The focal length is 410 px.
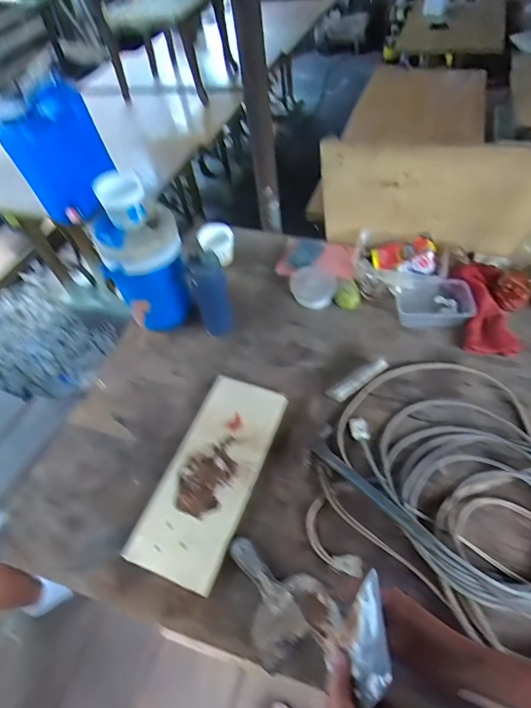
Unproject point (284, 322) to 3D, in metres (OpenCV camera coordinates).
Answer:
(0.048, -0.081, 1.057)

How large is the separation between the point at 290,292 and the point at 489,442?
1.859 feet

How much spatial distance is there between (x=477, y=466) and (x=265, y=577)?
43.0cm

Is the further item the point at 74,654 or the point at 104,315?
the point at 104,315

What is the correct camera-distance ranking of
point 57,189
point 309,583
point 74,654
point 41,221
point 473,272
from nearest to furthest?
point 309,583 → point 473,272 → point 74,654 → point 57,189 → point 41,221

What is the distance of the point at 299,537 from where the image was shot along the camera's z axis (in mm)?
720

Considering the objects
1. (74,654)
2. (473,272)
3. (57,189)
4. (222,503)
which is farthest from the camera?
(57,189)

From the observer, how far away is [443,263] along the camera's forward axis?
1059mm

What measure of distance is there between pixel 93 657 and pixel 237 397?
91.6cm

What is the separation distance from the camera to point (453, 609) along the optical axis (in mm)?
629

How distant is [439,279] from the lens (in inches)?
40.97

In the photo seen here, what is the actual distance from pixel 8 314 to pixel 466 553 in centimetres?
263.3

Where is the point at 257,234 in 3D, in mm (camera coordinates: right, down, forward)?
(-23, -333, 1155)

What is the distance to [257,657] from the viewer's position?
614mm

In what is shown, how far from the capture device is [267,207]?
1190 mm

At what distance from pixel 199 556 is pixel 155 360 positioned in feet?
1.45

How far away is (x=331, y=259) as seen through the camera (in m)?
1.14

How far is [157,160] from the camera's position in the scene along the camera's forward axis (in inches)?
95.16

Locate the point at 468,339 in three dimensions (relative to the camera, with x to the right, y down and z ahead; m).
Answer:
(0.465, -0.033, 0.949)

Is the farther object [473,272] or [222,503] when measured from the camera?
[473,272]

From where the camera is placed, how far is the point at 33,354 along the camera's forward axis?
2217 mm

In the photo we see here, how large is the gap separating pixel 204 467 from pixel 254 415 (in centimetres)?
14.2
